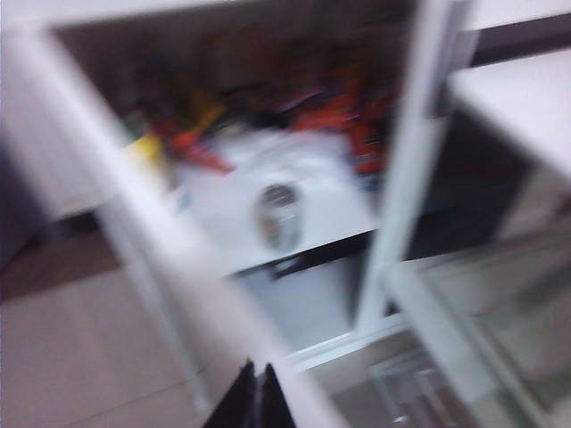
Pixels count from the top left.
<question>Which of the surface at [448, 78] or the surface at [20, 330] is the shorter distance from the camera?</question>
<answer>the surface at [448, 78]</answer>
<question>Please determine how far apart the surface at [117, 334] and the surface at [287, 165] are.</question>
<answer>75.2 centimeters</answer>
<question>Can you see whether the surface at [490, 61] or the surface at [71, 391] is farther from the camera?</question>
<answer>the surface at [71, 391]</answer>
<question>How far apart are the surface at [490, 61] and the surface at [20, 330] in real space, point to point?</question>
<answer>134.4 centimeters</answer>
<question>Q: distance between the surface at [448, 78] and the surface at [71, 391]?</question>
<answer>113.2 centimeters</answer>
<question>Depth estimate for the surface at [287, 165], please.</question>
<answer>82.3 centimeters</answer>
